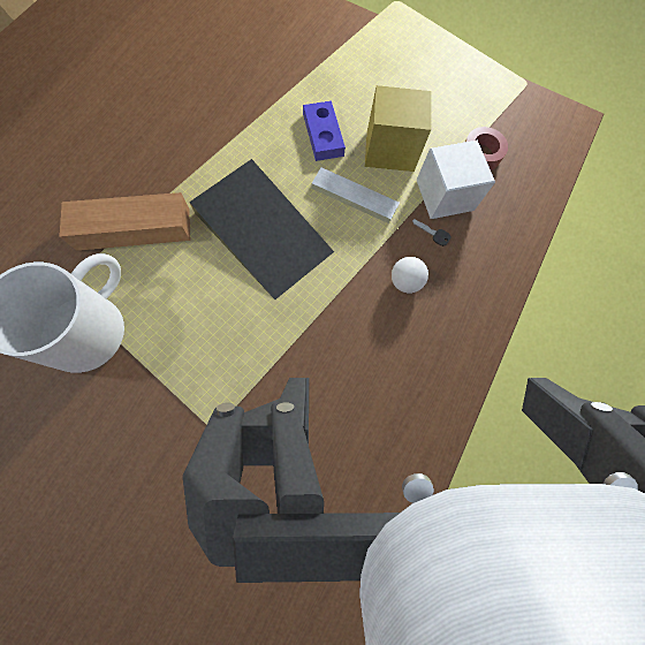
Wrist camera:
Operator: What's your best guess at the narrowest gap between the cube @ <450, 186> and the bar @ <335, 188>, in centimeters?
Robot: 3.4
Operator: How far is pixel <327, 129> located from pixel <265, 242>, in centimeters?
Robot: 17.1
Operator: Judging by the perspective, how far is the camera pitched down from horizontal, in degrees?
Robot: 73
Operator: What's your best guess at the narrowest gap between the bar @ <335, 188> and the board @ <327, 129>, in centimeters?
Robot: 1.8
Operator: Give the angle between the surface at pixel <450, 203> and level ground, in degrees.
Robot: 90
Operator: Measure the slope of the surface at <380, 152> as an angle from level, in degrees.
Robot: 90
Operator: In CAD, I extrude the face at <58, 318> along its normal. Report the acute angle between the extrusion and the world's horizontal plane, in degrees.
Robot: 89
